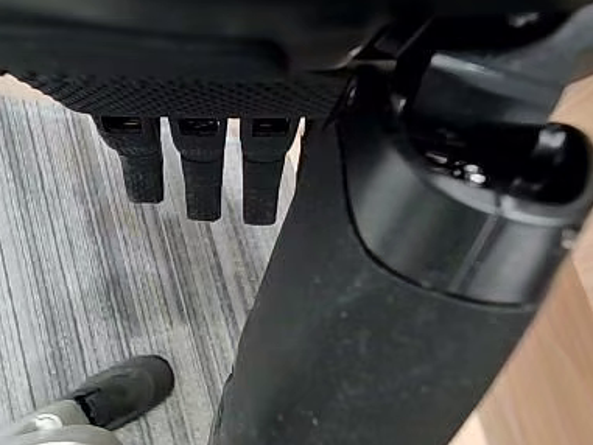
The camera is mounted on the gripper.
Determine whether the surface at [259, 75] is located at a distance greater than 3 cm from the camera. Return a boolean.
true
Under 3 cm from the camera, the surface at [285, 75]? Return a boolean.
false
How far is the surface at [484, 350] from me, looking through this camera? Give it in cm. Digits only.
6.6
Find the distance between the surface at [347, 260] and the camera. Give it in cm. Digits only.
6.3
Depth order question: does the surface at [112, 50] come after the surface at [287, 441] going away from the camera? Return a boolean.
false
